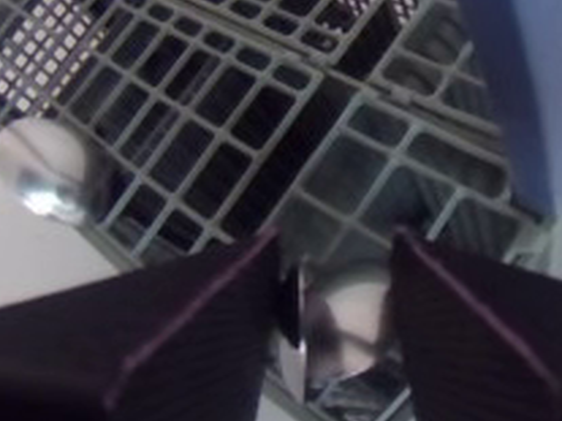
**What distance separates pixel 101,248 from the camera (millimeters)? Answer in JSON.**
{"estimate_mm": 167}

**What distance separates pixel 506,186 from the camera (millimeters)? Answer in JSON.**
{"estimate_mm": 128}

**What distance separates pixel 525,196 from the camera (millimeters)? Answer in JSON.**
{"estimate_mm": 120}

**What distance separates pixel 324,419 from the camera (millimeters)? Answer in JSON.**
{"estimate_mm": 124}

